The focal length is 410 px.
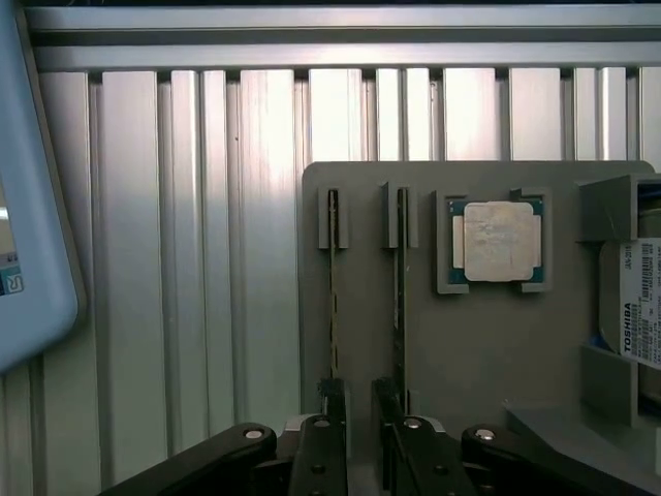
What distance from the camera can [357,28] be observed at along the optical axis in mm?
239

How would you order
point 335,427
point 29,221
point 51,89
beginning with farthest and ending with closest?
point 51,89
point 29,221
point 335,427

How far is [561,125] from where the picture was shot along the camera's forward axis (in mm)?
242

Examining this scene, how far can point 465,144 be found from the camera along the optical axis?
0.240 meters

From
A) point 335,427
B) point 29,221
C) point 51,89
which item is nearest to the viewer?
point 335,427

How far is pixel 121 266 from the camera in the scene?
0.235 meters

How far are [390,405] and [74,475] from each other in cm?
21.9

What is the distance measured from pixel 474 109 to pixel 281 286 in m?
0.155

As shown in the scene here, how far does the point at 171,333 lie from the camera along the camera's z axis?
9.38 inches

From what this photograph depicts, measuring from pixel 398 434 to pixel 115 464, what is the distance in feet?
0.695

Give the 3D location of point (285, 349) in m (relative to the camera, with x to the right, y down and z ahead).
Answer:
(-0.026, 0.056, 0.237)

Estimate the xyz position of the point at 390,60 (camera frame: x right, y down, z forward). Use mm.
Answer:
(37, -114, 240)

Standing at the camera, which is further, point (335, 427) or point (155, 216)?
point (155, 216)

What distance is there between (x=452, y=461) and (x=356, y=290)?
0.147m

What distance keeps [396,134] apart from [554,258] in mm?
117

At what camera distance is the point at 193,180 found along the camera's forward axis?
9.34 inches

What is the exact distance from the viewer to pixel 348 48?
0.240m

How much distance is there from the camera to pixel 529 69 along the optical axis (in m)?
0.241

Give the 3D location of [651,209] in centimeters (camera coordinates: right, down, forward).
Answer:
(15.5, -2.1, 19.4)

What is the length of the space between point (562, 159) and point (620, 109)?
4.8 cm

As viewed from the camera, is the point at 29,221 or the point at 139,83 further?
the point at 139,83

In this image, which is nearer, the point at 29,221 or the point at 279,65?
the point at 29,221

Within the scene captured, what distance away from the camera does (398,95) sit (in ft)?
0.789
